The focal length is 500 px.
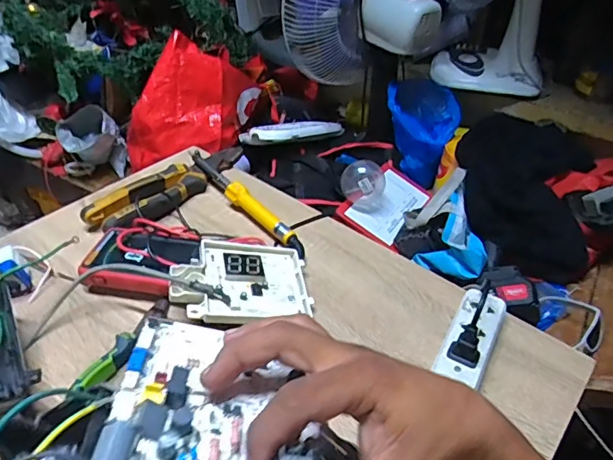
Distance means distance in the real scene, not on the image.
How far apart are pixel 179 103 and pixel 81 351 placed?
2.502 ft

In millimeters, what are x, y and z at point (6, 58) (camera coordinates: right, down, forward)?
(-764, -437, 1325)

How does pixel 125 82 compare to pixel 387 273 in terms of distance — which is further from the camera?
pixel 125 82

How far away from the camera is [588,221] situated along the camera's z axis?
0.903m

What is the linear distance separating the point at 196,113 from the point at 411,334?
2.708ft

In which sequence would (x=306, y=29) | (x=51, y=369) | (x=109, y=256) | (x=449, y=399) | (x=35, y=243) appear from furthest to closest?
(x=306, y=29) > (x=35, y=243) > (x=109, y=256) > (x=51, y=369) > (x=449, y=399)

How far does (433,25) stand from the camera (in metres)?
0.985

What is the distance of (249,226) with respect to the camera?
61.6cm

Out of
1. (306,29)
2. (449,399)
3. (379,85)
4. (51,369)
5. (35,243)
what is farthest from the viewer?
(379,85)

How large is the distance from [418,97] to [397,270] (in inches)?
28.52

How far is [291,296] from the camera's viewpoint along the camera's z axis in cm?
50.8

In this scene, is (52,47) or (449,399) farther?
(52,47)

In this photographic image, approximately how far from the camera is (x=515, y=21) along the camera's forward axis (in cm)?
105.1

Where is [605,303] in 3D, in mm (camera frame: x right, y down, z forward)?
(543, 133, 870)

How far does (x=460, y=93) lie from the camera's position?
1188 millimetres

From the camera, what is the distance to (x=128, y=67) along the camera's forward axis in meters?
1.111

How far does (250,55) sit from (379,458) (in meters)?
1.125

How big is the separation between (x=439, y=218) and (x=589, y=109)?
48.8cm

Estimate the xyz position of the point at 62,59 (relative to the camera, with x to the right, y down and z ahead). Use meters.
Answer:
(-0.510, -0.355, 1.078)

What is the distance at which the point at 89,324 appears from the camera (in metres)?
0.502

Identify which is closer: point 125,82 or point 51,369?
point 51,369

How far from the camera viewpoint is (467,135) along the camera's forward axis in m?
1.054

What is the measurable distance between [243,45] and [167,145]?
302mm
